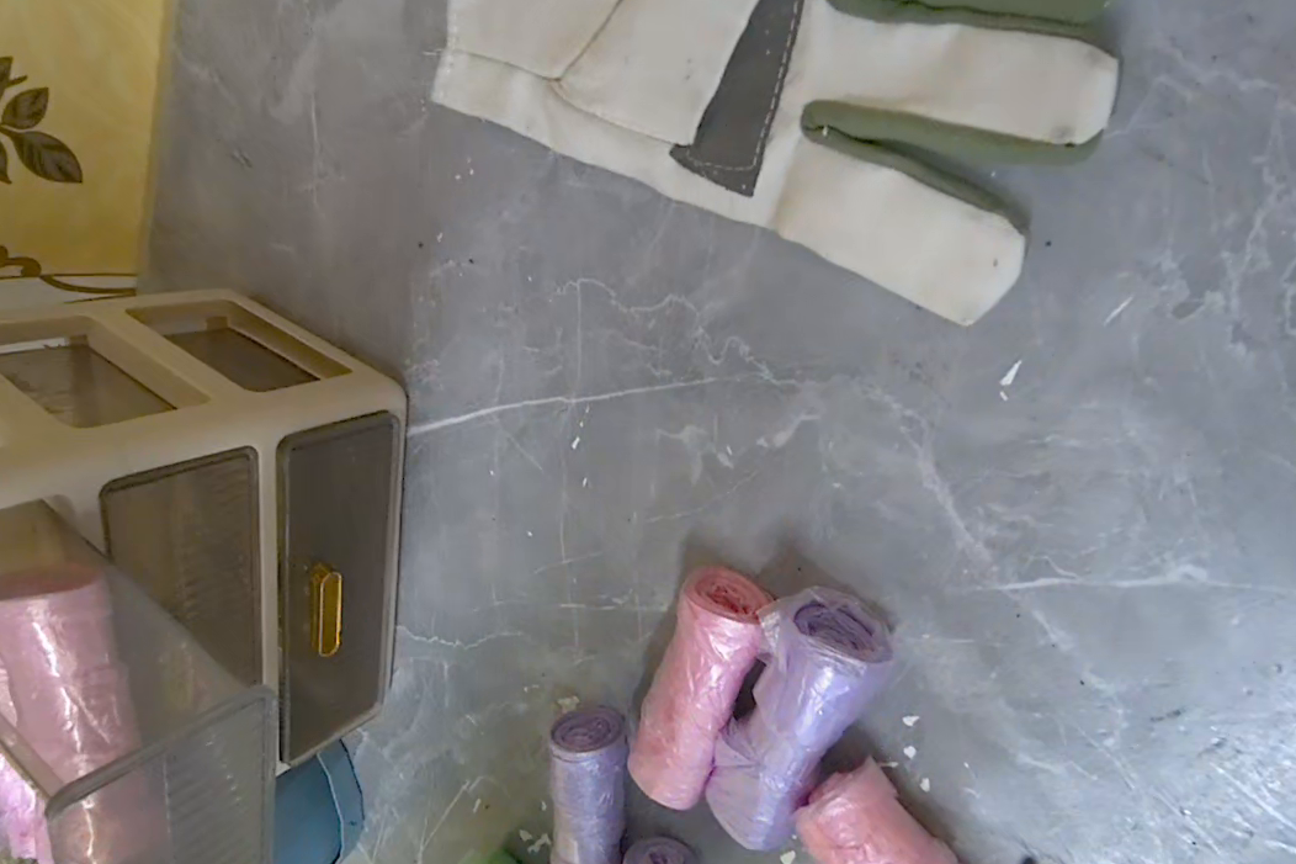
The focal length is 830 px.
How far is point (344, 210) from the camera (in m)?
0.430
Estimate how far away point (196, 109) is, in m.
0.481
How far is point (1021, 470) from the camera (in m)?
0.274
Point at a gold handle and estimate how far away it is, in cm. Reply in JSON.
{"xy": [323, 573], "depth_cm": 42.0}
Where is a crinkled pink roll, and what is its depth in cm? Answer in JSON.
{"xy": [717, 635], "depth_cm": 32.2}
